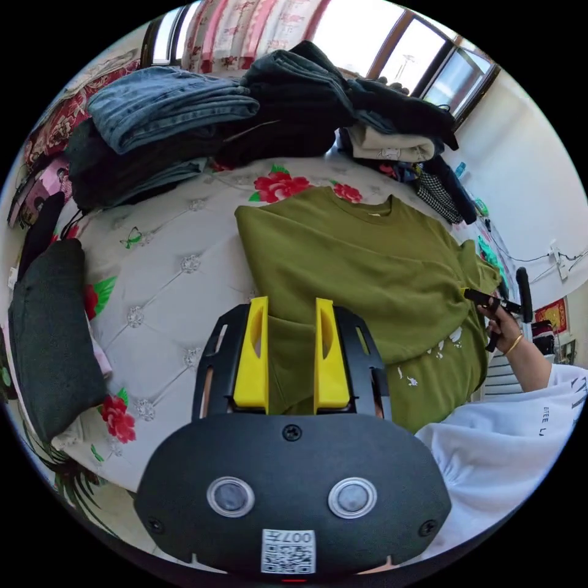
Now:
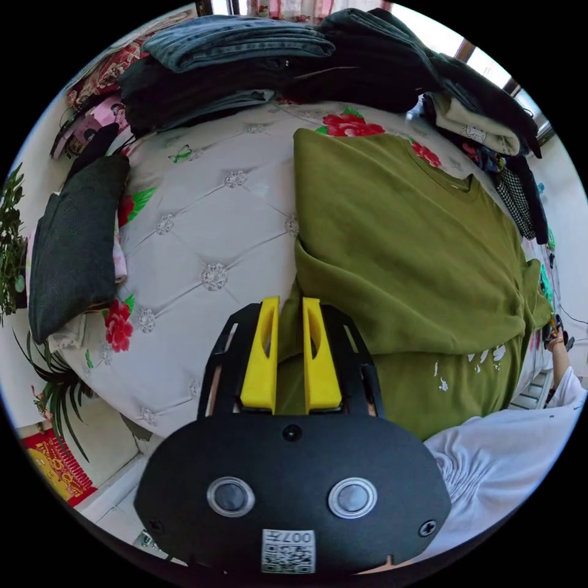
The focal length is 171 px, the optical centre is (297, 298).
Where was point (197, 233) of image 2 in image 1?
[169, 323]
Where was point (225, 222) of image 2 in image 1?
[192, 308]
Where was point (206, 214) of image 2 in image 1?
[172, 303]
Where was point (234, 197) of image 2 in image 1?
[194, 283]
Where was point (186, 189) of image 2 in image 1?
[146, 278]
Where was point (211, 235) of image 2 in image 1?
[183, 323]
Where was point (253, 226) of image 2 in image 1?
[218, 308]
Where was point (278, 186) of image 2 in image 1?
[230, 265]
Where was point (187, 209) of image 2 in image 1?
[153, 300]
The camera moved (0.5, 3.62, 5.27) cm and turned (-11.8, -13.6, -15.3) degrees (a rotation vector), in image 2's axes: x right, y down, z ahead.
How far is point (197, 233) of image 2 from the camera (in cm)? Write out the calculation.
Match in image 1: (169, 323)
Lens distortion: too large to triangulate
Depth ≈ 22.3 cm
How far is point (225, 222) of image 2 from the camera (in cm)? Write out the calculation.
Match in image 1: (192, 308)
Lens distortion: too large to triangulate
Depth ≈ 22.6 cm
